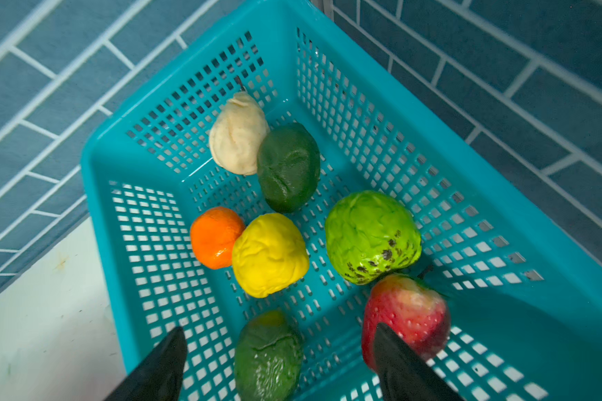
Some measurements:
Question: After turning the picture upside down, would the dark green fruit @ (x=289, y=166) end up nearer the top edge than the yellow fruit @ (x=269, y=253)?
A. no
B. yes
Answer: A

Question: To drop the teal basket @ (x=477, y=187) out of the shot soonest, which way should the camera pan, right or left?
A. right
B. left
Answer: B

